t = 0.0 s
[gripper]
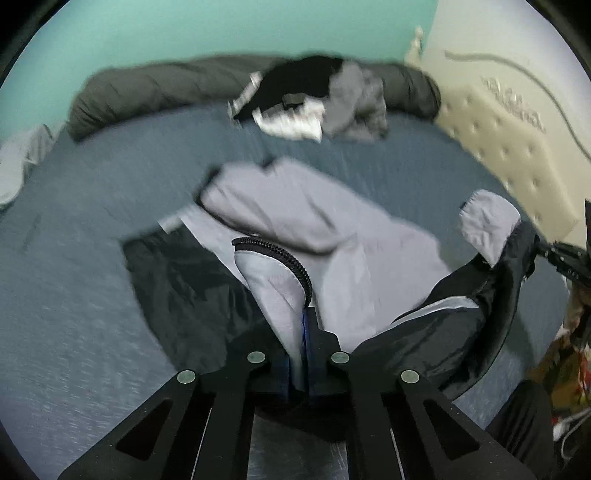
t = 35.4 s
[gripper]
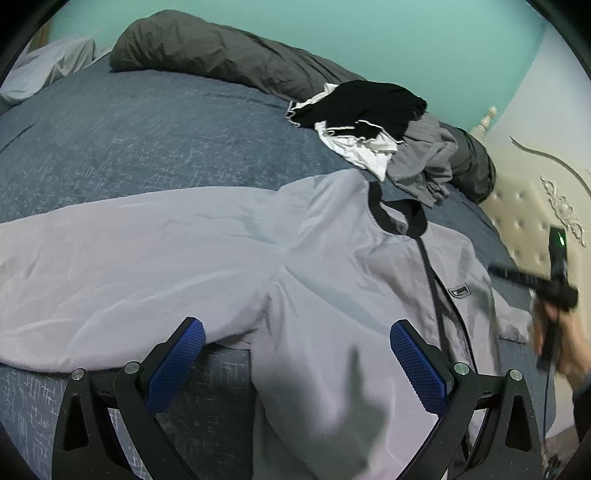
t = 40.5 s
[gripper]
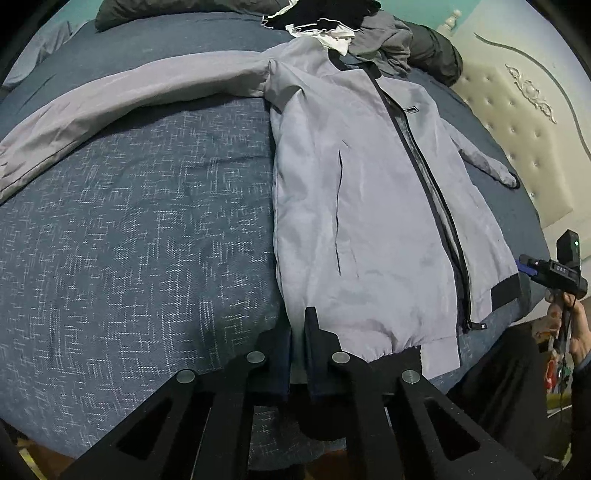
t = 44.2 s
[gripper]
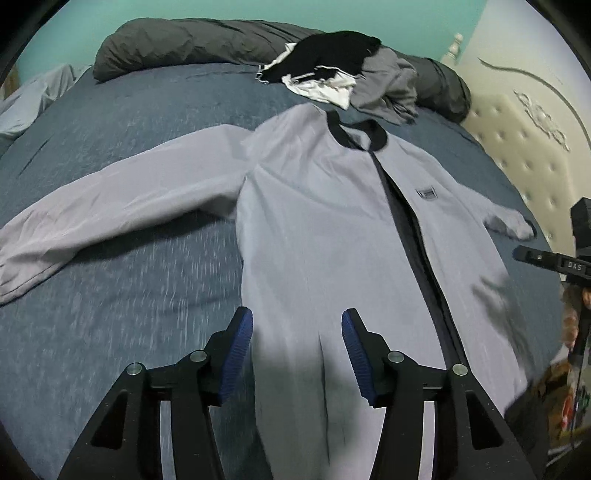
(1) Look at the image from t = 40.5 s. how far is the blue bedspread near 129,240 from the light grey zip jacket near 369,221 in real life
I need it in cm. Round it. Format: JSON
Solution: {"result_cm": 23}
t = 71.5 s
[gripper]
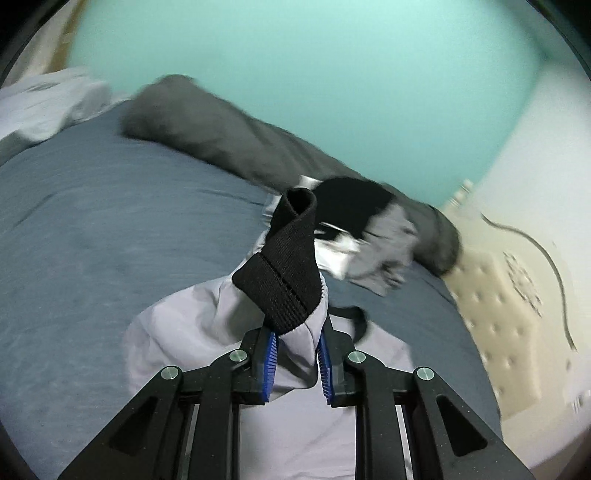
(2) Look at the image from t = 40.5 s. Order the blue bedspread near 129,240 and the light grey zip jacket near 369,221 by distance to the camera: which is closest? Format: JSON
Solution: {"result": "blue bedspread"}
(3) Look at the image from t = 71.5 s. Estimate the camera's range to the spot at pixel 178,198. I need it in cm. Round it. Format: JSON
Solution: {"result_cm": 55}
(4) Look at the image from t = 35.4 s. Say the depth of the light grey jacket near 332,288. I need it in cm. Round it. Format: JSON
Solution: {"result_cm": 19}
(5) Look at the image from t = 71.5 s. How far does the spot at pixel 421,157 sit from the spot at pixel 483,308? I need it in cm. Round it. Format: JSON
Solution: {"result_cm": 86}
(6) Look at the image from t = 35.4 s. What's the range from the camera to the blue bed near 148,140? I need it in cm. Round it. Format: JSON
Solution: {"result_cm": 26}
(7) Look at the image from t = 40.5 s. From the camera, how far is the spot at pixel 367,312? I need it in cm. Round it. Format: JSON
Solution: {"result_cm": 17}
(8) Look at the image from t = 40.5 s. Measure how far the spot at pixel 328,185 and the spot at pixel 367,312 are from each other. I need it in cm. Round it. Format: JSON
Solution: {"result_cm": 12}
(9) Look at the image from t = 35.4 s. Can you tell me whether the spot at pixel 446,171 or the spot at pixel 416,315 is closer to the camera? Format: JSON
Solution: {"result": "spot at pixel 416,315"}
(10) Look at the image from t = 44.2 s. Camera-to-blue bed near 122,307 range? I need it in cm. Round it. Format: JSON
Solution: {"result_cm": 19}
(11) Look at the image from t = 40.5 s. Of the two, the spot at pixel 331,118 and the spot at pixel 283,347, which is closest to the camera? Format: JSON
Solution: {"result": "spot at pixel 283,347"}
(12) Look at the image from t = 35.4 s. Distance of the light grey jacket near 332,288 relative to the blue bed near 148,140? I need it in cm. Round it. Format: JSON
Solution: {"result_cm": 33}
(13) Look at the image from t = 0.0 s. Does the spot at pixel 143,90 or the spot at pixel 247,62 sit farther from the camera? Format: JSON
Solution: {"result": "spot at pixel 247,62"}
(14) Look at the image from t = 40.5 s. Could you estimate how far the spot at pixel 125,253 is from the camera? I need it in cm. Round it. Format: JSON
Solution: {"result_cm": 14}
